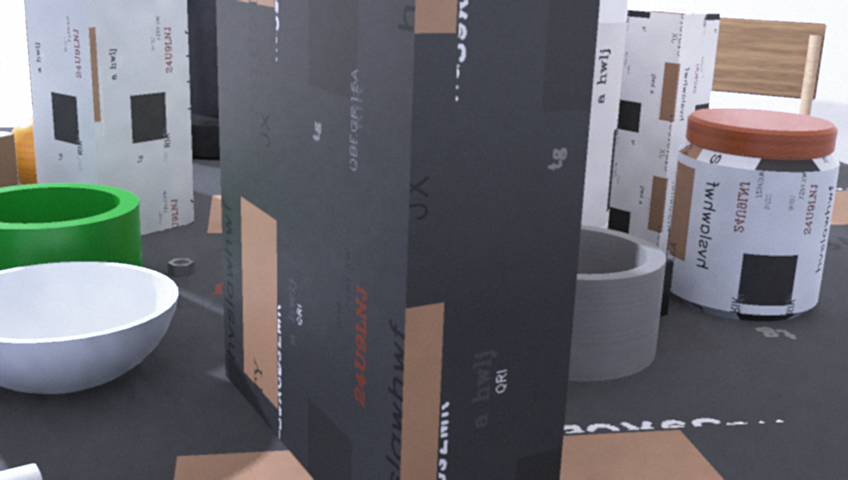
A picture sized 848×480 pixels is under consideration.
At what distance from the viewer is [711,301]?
518 millimetres

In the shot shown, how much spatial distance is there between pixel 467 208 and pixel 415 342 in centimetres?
4.0

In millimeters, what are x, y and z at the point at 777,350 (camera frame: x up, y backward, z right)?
(-54, -480, 174)

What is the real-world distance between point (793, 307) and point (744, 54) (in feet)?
6.912

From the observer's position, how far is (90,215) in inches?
21.69

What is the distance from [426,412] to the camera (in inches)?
11.15

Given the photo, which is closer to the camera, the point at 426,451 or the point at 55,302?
the point at 426,451

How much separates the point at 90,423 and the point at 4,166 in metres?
0.286

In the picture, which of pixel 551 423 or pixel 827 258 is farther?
pixel 827 258

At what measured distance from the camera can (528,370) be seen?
29.8 centimetres

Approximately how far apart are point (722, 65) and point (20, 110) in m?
2.854

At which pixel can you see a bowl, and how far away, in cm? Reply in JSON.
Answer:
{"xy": [76, 312], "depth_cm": 45.9}

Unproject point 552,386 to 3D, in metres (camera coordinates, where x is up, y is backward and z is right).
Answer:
(-0.046, -0.305, 0.040)

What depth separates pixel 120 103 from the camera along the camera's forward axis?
594 millimetres

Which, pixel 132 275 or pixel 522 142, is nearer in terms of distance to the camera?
pixel 522 142

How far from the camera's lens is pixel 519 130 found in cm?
27.3

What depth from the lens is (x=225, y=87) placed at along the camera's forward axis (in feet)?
1.262

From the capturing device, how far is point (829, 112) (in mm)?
2713
